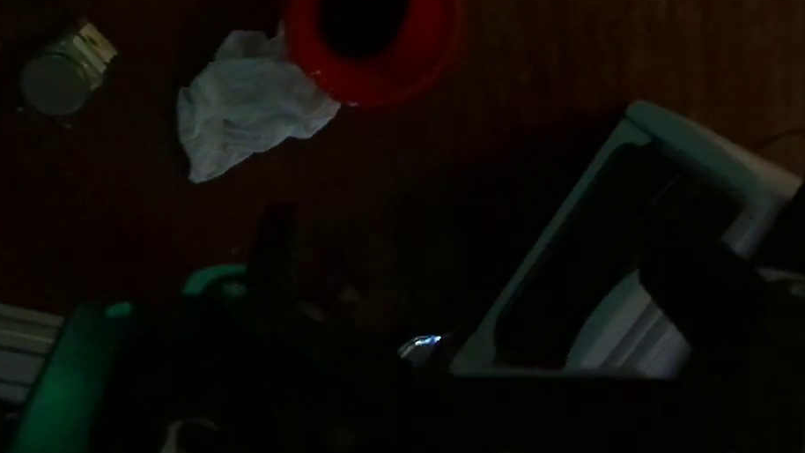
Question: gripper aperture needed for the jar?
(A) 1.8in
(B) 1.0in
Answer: A

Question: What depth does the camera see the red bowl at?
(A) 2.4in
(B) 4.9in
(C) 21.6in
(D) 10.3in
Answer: C

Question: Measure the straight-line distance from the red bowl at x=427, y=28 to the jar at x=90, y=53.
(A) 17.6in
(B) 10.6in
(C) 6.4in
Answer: B

